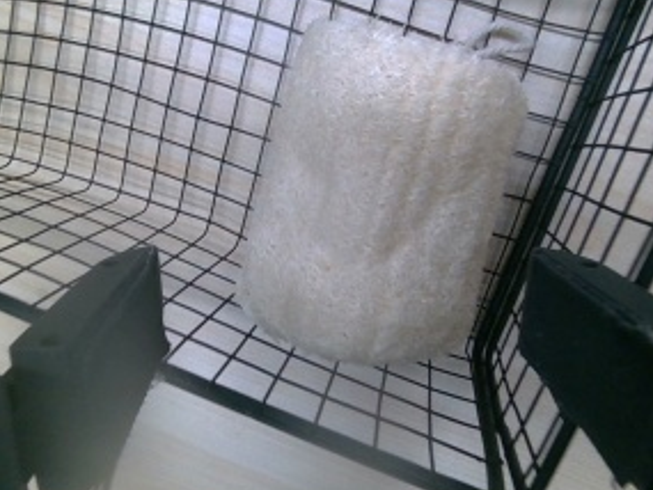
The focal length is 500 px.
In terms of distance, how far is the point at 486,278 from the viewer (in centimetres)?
17.2

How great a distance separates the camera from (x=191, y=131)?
18.4cm

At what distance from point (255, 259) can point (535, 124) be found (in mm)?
98

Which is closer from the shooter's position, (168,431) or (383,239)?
(383,239)

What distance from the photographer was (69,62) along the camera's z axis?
19.0 cm

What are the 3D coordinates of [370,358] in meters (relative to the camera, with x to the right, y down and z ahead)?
(0.010, 0.027, 0.120)

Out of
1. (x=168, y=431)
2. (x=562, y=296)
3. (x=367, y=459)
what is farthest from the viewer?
(x=168, y=431)

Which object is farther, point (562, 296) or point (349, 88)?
point (349, 88)

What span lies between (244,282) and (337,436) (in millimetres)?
45

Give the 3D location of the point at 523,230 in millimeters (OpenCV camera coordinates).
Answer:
(63, -5, 164)

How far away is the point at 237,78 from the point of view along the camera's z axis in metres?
0.177

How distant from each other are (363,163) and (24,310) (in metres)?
0.087

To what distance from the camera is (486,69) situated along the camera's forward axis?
0.363 ft

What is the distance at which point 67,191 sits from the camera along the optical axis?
20.2 cm

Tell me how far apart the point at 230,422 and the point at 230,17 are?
0.521 ft

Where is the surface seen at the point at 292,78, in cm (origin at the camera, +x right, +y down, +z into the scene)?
(-0.9, -4.1, 12.2)

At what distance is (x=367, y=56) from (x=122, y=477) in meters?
0.217

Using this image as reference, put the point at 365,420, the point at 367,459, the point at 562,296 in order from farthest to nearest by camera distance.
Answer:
the point at 365,420 > the point at 367,459 > the point at 562,296

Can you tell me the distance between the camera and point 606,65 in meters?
0.151

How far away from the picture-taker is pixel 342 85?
0.365 ft

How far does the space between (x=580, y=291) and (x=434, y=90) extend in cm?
5.2

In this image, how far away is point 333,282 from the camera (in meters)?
0.117

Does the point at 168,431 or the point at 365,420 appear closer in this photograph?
the point at 365,420
